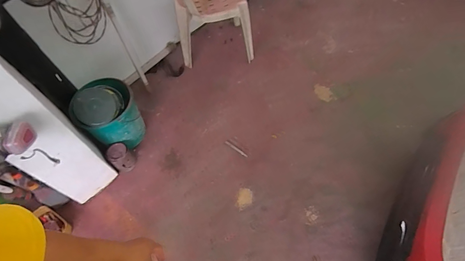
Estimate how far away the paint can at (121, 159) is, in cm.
142.1
